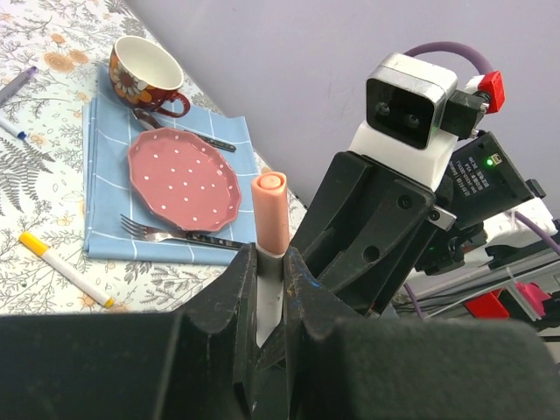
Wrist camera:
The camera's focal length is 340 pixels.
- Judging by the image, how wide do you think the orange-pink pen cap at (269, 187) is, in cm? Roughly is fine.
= 1
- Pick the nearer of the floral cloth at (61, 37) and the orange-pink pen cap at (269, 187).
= orange-pink pen cap
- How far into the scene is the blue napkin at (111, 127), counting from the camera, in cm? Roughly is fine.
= 52
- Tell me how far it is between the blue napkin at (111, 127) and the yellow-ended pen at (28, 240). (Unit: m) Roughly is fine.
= 0.22
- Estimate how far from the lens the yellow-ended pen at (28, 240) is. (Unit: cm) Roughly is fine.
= 37
